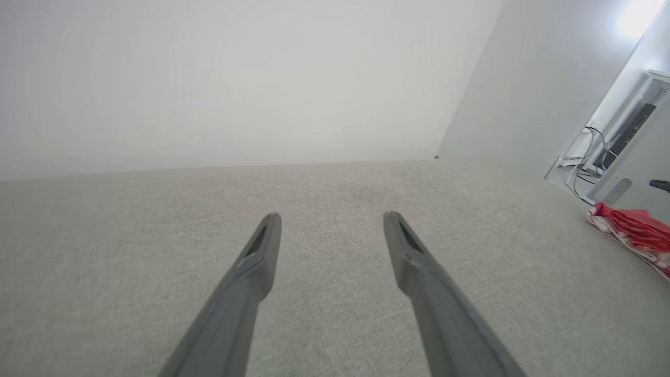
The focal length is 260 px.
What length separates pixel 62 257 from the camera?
190mm

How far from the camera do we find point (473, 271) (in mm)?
242

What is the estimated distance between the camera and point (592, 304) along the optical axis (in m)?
0.239

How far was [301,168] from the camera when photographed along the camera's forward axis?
36.1cm

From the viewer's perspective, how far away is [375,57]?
1.716ft

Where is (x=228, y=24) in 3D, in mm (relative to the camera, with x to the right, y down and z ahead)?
(-158, -232, 390)

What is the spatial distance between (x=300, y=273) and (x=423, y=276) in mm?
155

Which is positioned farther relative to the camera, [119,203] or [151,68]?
[151,68]

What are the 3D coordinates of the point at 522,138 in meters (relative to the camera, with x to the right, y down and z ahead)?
(0.709, -0.146, 0.951)

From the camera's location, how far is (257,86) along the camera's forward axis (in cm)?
45.9

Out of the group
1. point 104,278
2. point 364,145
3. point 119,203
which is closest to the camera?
point 104,278

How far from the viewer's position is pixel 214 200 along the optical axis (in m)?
0.273

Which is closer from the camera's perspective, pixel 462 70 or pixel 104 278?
pixel 104 278

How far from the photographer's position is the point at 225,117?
0.464 metres

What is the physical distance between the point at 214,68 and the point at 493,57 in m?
0.679

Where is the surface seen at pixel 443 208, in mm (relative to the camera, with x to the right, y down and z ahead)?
(139, 39, 322)

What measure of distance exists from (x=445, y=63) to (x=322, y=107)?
1.060ft

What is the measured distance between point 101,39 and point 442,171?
53.1cm

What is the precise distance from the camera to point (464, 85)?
0.679 m

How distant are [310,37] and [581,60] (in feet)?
3.292

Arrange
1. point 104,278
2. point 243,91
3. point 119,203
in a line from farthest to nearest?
point 243,91 > point 119,203 > point 104,278

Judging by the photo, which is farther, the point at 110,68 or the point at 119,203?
the point at 110,68

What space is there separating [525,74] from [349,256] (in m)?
0.865
